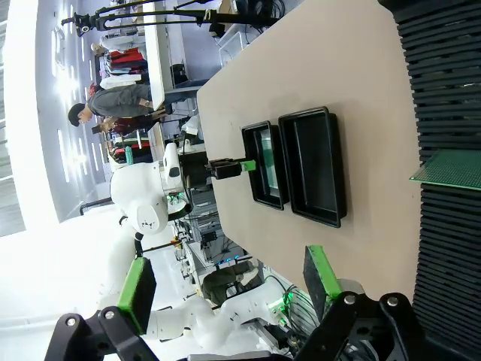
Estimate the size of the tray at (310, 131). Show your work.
True size ≈ 19.0 cm
Edges: (306, 111), (323, 222)
Apparent size = √((323 - 306)² + (222 - 111)²) = 112 px
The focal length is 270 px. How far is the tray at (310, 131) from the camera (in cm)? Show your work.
Distance from the camera = focal length · true size / apparent size = 270 · 19.0 / 112 = 45.8 cm
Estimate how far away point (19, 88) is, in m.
2.836
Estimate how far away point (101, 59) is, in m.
5.389
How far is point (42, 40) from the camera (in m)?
3.080
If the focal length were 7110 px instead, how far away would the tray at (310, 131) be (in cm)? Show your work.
Distance from the camera = focal length · true size / apparent size = 7110 · 19.0 / 112 = 1206.2 cm
